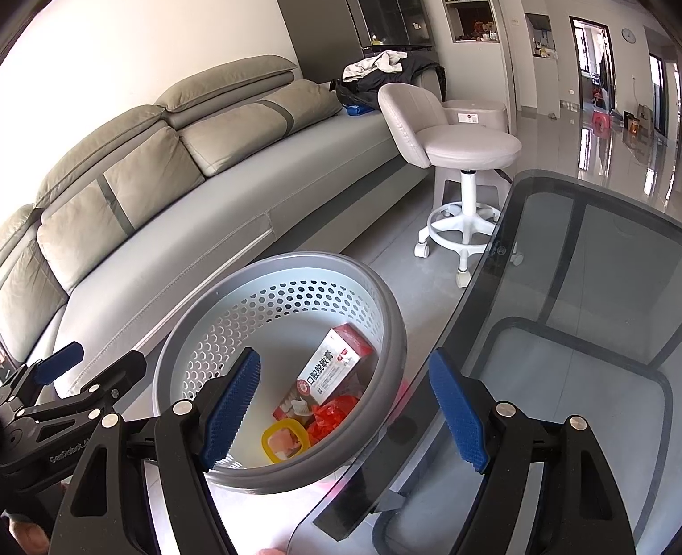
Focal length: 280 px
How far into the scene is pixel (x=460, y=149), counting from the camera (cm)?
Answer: Depth: 58.0 cm.
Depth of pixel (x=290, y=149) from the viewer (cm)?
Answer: 77.1 cm, roughly.
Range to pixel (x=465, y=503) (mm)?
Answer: That's 128 mm.
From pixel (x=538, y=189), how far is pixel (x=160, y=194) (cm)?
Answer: That's roughly 110.1 cm.
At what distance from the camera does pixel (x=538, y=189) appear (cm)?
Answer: Roughly 36.1 cm.
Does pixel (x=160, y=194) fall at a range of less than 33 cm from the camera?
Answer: No
